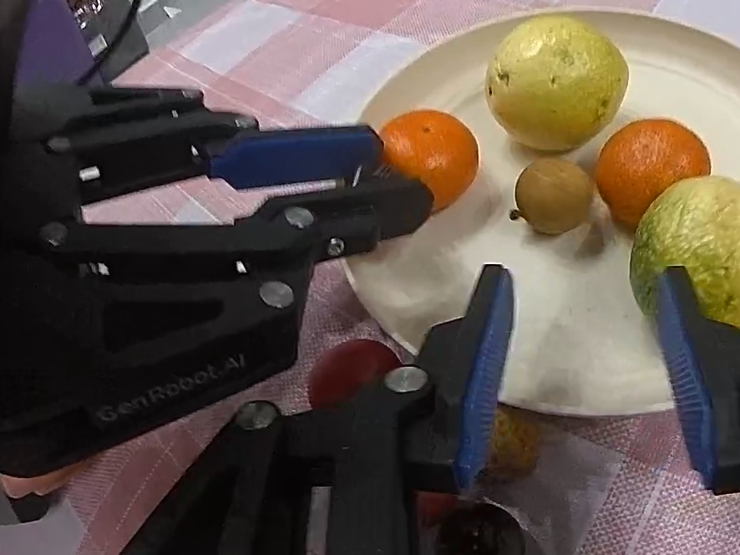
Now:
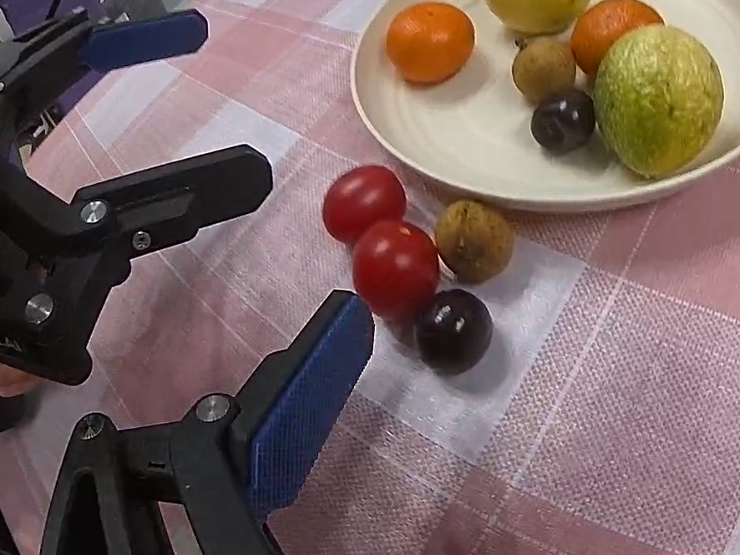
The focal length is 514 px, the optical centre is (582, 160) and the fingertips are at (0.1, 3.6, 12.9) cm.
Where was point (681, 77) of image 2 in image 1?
out of view
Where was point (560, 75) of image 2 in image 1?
[576, 204]
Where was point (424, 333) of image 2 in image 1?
[447, 552]
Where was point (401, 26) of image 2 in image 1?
[390, 144]
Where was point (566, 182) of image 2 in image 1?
[594, 358]
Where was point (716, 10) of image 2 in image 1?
out of view
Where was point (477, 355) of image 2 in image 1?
out of view
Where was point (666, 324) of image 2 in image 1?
[714, 520]
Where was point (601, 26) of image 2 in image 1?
[636, 160]
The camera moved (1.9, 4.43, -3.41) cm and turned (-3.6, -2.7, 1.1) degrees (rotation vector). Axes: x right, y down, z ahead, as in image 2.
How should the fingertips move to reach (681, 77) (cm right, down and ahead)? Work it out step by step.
Same point in image 1: out of view, so can't triangulate
Estimated depth ≈ 16.4 cm
Right of the camera = (x - centre x) · depth / focal length = (681 - 582) · 16.4 / 514 = 3.2 cm
Down from the camera = (y - centre y) · depth / focal length = (77 - 160) · 16.4 / 514 = -2.6 cm
Offset = (right, down, depth) - fingertips = (3.2, -2.6, 16.4) - (0.1, 3.6, 12.9) = (3.1, -6.2, 3.5) cm
Between the fingers? no
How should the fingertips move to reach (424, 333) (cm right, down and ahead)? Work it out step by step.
Same point in image 1: (447, 552)
Lens distortion: too large to triangulate
Estimated depth ≈ 13.8 cm
Right of the camera ≈ -4.6 cm
Down from the camera ≈ 5.0 cm
Offset = (right, down, depth) - fingertips = (-4.6, 5.0, 13.8) - (0.1, 3.6, 12.9) = (-4.7, 1.4, 0.9) cm
Between the fingers? maybe
